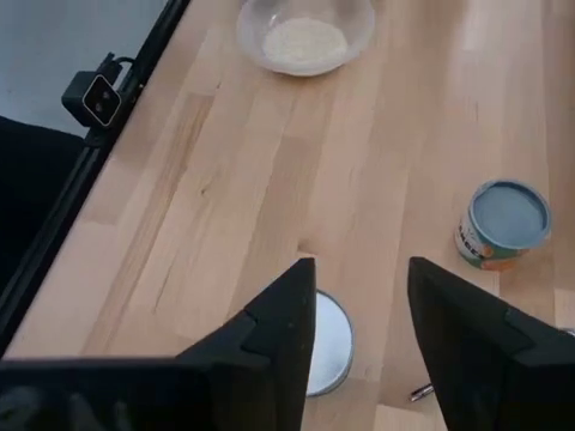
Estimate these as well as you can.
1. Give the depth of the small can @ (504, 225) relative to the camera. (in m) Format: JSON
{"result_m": 0.321}
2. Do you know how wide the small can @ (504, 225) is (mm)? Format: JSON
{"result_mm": 59}
